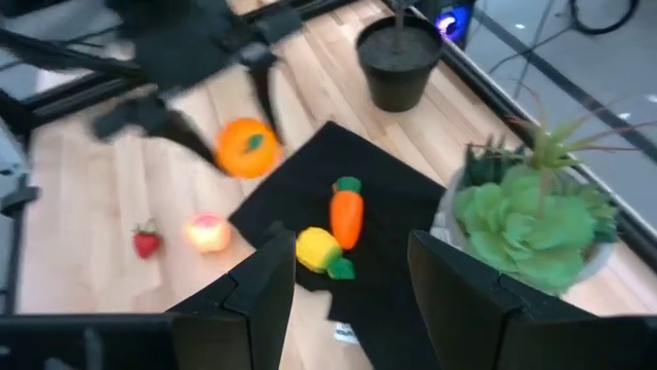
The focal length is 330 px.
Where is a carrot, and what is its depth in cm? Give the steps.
Pixel: (347, 201)
Edge pixels: (346, 177), (346, 249)
Size in pixels = 249 - 177 = 72 px
True size ~ 9.3 cm
Distance = focal length * true size / size in pixels = 330 * 9.3 / 72 = 42.6 cm
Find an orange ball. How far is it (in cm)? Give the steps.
Pixel: (249, 150)
Edge pixels: (225, 126), (268, 170)
Size in pixels = sqrt((268 - 225)**2 + (170 - 126)**2) = 62 px
True size ~ 5.3 cm
Distance = focal length * true size / size in pixels = 330 * 5.3 / 62 = 28.2 cm
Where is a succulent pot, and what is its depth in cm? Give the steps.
Pixel: (397, 65)
Edge pixels: (364, 74), (442, 48)
Size in pixels = sqrt((442 - 364)**2 + (74 - 48)**2) = 82 px
True size ~ 11.4 cm
Distance = focal length * true size / size in pixels = 330 * 11.4 / 82 = 45.9 cm
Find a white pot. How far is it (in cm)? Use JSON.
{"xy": [446, 229], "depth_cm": 30.2}
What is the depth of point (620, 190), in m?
1.318
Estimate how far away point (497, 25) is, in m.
1.947
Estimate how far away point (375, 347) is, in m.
0.346
